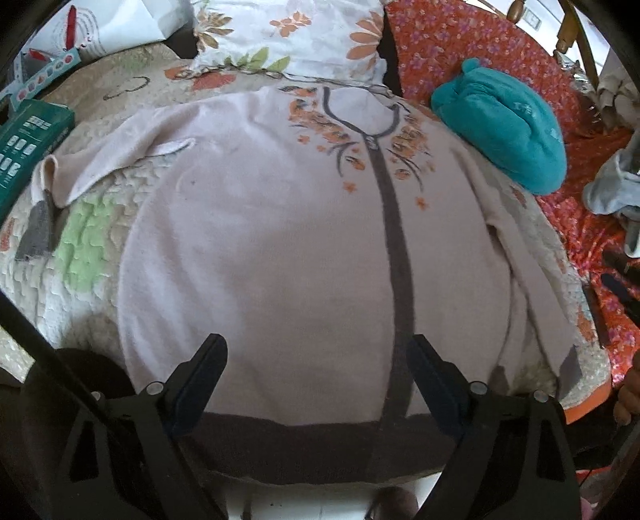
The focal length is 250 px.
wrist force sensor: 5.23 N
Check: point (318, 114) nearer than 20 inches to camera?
yes
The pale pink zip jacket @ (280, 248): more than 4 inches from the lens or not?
yes
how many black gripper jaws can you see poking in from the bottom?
two jaws
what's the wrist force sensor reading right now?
the wrist force sensor reads 5.23 N.
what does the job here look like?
folding clothes
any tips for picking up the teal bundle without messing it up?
grip it gently around the middle so it doesn't come undone.
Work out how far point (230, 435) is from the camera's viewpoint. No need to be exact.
5 inches
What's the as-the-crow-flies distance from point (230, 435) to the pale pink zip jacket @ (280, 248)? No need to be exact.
5 inches
